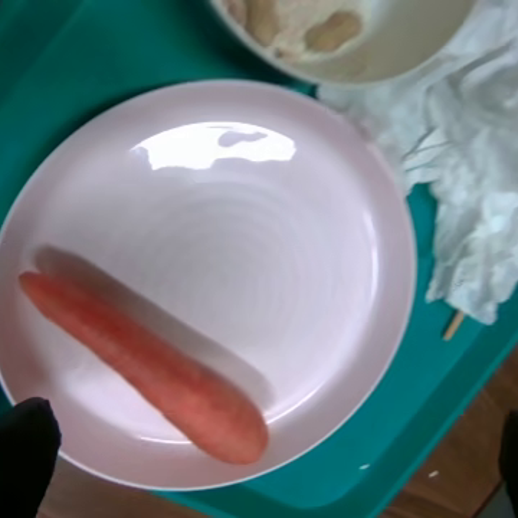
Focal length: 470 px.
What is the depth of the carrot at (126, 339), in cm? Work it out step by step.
Real size ≈ 12.6 cm
Edges: (52, 276), (262, 455)
Size in pixels = √((262 - 52)² + (455 - 276)²) = 276 px
Distance from the camera = focal length × real size / size in pixels = 470 × 12.6 / 276 = 21.5 cm
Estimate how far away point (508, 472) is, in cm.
9.3
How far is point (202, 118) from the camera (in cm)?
18.7
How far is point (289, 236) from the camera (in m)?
0.222
